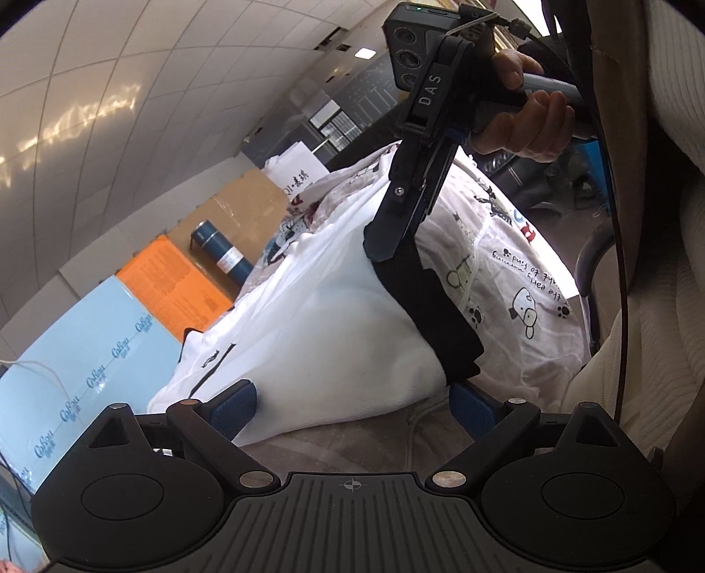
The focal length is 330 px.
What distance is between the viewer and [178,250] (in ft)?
2.54

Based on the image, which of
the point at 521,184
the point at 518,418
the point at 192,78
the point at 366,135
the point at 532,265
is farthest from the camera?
the point at 192,78

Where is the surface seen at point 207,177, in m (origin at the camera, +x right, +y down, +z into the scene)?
(-2.675, -2.302, 5.287)

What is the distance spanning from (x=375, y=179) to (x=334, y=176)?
16.1 centimetres

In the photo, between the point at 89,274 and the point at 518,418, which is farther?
the point at 89,274

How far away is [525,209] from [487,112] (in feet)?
4.67

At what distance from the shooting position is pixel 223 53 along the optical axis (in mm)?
2485

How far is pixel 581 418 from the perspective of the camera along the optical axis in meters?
0.07

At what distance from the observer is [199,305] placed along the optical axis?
0.77 m

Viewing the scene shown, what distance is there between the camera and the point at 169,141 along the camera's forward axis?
3.34 m

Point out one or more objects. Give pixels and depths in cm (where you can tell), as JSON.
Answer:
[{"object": "black cuff", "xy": [440, 308]}, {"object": "cartoon-print sheet", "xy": [520, 282]}, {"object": "dark bottle", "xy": [220, 255], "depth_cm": 78.8}]

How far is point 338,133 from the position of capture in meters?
5.96

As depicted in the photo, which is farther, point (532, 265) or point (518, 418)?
point (532, 265)

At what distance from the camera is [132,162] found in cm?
294.2

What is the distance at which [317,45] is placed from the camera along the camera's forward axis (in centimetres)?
387.2

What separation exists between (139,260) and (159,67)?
8.392 feet

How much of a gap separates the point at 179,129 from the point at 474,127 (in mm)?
4333

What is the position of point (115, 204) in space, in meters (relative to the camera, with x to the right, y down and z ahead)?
(-3.126, -1.297, 3.333)
